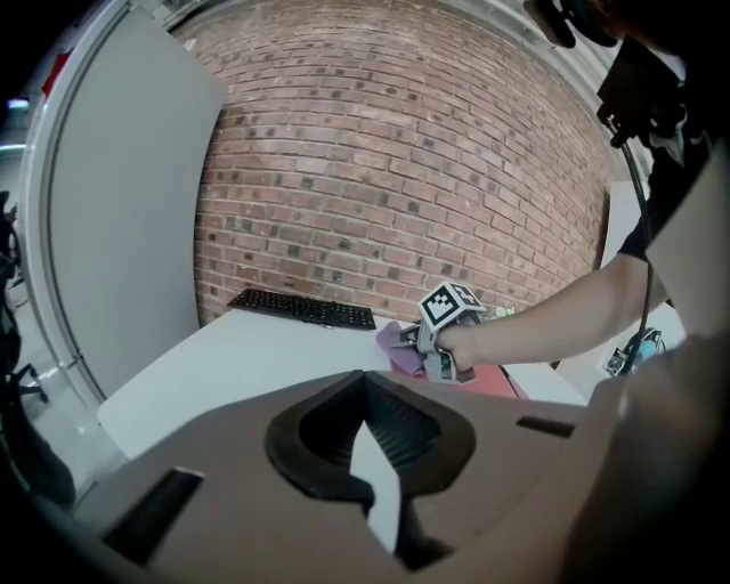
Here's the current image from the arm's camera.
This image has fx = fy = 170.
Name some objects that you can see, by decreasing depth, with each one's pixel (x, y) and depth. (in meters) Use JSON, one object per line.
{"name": "black keyboard", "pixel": [324, 313], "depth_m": 0.501}
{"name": "red mat", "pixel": [491, 380], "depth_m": 0.374}

